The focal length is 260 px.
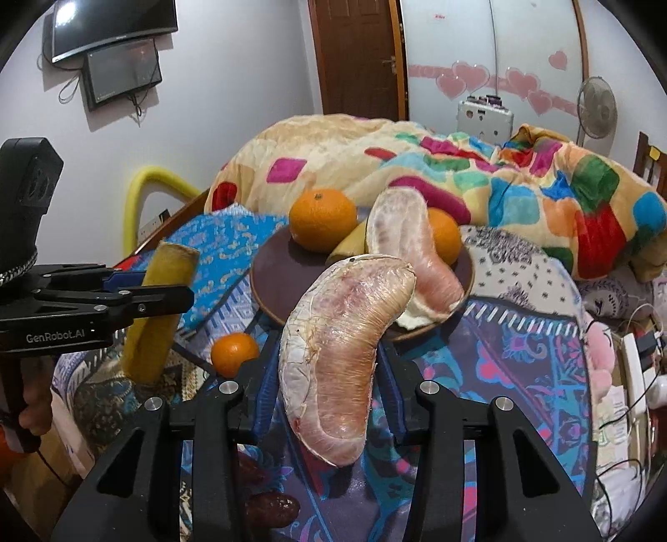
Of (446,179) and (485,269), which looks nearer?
(485,269)

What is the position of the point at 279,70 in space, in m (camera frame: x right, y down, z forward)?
(-0.399, -1.778, 1.671)

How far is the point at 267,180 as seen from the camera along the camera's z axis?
575mm

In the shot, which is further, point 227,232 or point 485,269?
point 227,232

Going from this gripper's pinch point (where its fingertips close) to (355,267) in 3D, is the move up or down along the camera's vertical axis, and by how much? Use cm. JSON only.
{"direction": "up", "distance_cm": 4.1}

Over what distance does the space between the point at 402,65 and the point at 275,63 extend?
1.05 m

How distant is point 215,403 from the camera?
0.07 metres

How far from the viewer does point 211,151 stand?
1344 millimetres

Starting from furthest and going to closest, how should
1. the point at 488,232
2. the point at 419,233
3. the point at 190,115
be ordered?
the point at 190,115, the point at 488,232, the point at 419,233

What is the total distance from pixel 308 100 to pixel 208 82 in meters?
1.37

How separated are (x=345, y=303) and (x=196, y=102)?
5.297 ft

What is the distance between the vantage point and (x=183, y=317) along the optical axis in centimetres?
21.2

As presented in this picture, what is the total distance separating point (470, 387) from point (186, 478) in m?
0.18

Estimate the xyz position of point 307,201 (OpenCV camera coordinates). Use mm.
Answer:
(-17, -70, 233)

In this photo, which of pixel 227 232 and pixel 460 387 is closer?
pixel 460 387

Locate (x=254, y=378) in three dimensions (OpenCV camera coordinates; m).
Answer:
(-0.025, 0.035, 0.082)

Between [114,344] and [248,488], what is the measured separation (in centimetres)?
19.4

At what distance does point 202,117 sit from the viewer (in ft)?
3.91

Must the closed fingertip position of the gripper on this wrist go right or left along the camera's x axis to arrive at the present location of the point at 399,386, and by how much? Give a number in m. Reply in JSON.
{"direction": "right", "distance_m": 0.023}

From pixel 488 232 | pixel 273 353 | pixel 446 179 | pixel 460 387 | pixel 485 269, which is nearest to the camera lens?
pixel 273 353

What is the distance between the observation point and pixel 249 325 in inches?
7.80

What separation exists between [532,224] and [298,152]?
1.821 feet

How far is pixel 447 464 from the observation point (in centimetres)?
4.4

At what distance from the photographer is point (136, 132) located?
84.5 cm

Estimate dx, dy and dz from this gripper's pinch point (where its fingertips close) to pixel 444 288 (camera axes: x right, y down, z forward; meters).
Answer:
(0.073, -0.029, 0.021)

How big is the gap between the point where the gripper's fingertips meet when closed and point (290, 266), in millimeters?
127

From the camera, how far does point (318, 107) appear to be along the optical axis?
92.24 inches
